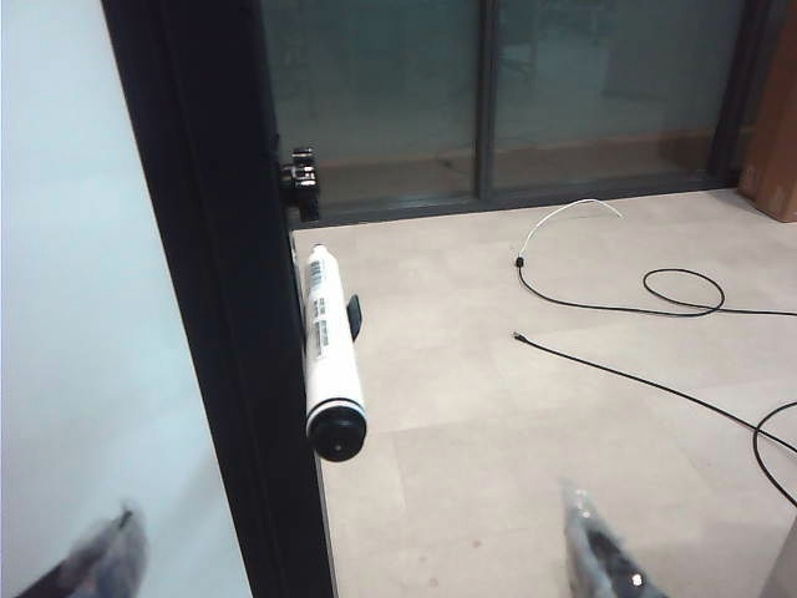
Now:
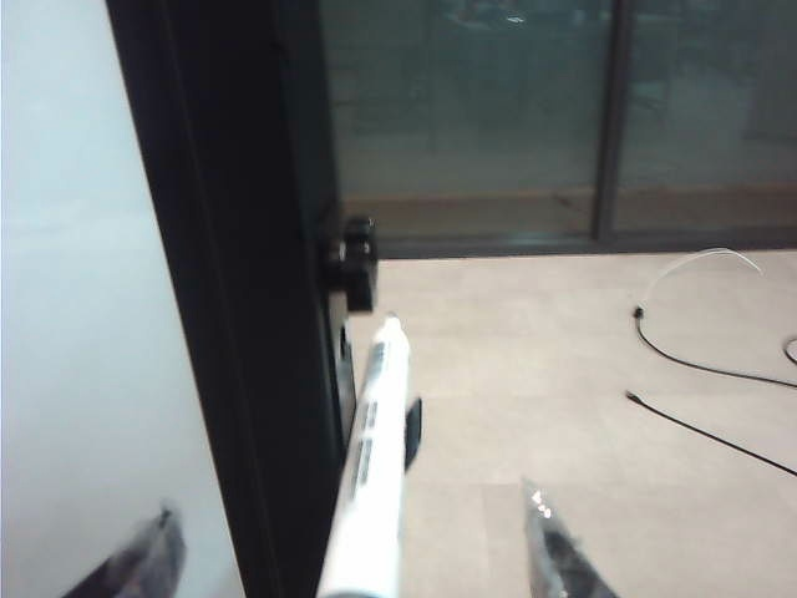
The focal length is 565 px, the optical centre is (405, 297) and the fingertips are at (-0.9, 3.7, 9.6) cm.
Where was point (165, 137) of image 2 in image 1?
[152, 82]
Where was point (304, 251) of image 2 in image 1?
[269, 167]
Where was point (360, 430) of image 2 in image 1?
[314, 317]
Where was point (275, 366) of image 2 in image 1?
[249, 264]
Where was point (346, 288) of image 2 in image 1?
[299, 204]
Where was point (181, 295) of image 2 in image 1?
[161, 214]
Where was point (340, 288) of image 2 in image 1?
[294, 204]
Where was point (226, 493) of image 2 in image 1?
[205, 388]
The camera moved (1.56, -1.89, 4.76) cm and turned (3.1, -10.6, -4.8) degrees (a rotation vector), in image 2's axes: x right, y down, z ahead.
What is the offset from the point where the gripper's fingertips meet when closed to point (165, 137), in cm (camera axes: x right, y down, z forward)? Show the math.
Same point in image 1: (152, 82)
Lens distortion: small
Corrected for the turn = (152, 82) rotated by (-3.1, 10.6, 4.8) degrees = (288, 113)
Disparity in x = 288 - 165 = 123 px
Pixels from centre = 288 - 405 = -117 px
Depth = (focal length * move right - pixels from centre * move ahead) / disparity = (565 * 1.56 - (-117) * 4.76) / 123 = (881.4 - (-556.92)) / 123 = 1438.32 / 123 = 11.7 cm
Right of the camera = (x - centre x) * depth / focal length = (165 - 405) * 11.7 / 565 = -5.0 cm
Down from the camera = (y - centre y) * depth / focal length = (137 - 297) * 11.7 / 565 = -3.3 cm
From the fingertips = (right, down, depth) - fingertips = (-5.0, -3.3, 11.7) - (-0.9, 3.7, 9.6) = (-4.1, -7.0, 2.1) cm
If I closed now, would that point be between the fingertips? no
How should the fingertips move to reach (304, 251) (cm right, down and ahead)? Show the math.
Same point in image 1: (269, 167)
Lens distortion: small
Corrected for the turn = (269, 167) rotated by (-3.1, 10.6, 4.8) degrees = (386, 195)
Disparity in x = 386 - 304 = 82 px
Pixels from centre = 386 - 405 = -19 px
Depth = (focal length * move right - pixels from centre * move ahead) / disparity = (565 * 1.56 - (-19) * 4.76) / 82 = (881.4 - (-90.44)) / 82 = 971.84 / 82 = 11.9 cm
Right of the camera = (x - centre x) * depth / focal length = (304 - 405) * 11.9 / 565 = -2.1 cm
Down from the camera = (y - centre y) * depth / focal length = (251 - 297) * 11.9 / 565 = -1.0 cm
From the fingertips = (right, down, depth) - fingertips = (-2.1, -1.0, 11.9) - (-0.9, 3.7, 9.6) = (-1.2, -4.7, 2.3) cm
If I closed now, would that point be between the fingertips? no
